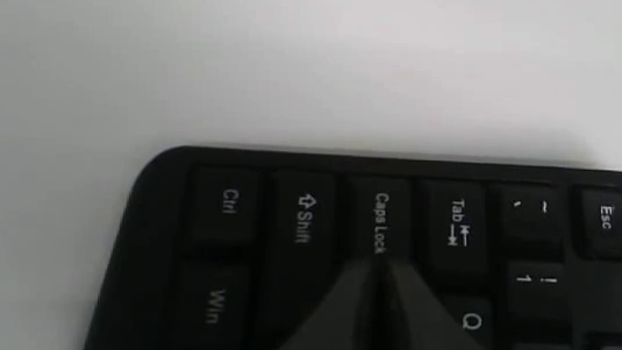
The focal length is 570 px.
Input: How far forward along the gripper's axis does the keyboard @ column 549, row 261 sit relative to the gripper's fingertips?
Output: 2.4 cm
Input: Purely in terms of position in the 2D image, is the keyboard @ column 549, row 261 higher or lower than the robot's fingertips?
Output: higher
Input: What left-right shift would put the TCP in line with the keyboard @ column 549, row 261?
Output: 4.3 cm right
